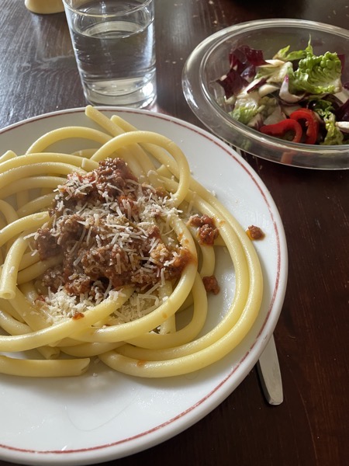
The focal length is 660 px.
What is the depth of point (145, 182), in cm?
55.1
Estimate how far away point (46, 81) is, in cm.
70.3
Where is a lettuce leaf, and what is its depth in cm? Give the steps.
Pixel: (317, 74)
Edge pixels: (289, 82), (341, 67)
Apparent span = √((341 − 289)² + (82 − 67)²) = 54 px
Physical span ≈ 5.4 cm
Distance from the camera = focal length × physical span ÷ apparent span = 660 × 5.4 ÷ 54 = 66.0 cm
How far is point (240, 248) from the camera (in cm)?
50.4
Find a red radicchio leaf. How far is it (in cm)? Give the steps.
Pixel: (241, 69)
Edge pixels: (226, 96), (253, 49)
Apparent span = √((253 − 226)² + (96 − 49)²) = 54 px
Physical span ≈ 5.7 cm
Distance from the camera = focal length × physical span ÷ apparent span = 660 × 5.7 ÷ 54 = 69.7 cm
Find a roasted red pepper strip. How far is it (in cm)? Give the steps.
Pixel: (283, 129)
Edge pixels: (260, 128), (302, 130)
Apparent span = √((302 − 260)² + (130 − 128)²) = 42 px
Physical span ≈ 4.0 cm
Distance from the camera = focal length × physical span ÷ apparent span = 660 × 4.0 ÷ 42 = 62.9 cm
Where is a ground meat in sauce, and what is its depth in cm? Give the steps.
Pixel: (105, 234)
Edge pixels: (54, 203), (178, 276)
Apparent span = √((178 − 54)² + (276 − 203)²) = 144 px
Physical span ≈ 11.0 cm
Distance from the camera = focal length × physical span ÷ apparent span = 660 × 11.0 ÷ 144 = 50.4 cm
